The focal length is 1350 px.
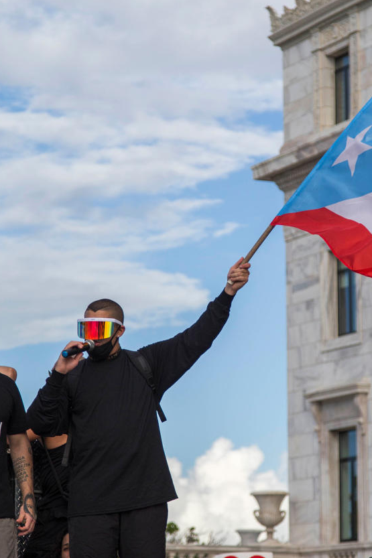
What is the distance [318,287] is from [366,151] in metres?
20.9

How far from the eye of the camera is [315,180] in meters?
9.50

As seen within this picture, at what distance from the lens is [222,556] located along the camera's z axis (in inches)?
770

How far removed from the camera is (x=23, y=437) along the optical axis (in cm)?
756

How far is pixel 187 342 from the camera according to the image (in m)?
7.42

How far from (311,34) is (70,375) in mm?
25602

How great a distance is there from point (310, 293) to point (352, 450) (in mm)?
3717

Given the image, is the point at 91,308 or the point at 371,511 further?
the point at 371,511

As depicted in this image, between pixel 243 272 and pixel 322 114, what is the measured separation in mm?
24129

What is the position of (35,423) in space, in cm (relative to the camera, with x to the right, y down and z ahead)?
(-83, 79, 742)

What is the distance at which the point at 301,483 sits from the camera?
99.9ft

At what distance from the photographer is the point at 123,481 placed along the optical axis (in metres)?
7.09

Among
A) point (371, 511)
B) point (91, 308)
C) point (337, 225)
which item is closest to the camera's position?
point (91, 308)

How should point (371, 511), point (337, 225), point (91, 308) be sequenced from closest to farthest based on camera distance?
point (91, 308) → point (337, 225) → point (371, 511)

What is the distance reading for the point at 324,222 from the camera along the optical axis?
9.46 metres

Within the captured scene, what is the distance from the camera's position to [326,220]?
31.1 ft

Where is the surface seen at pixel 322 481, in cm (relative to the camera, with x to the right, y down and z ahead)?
(298, 443, 2961)

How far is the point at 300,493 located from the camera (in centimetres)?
3041

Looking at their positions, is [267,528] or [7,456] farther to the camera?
[267,528]

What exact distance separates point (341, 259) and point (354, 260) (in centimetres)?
30

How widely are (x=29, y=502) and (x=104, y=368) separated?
2.76 feet

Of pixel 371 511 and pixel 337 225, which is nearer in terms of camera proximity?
pixel 337 225

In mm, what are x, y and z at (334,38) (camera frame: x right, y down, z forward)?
(3417, -5525, 31066)
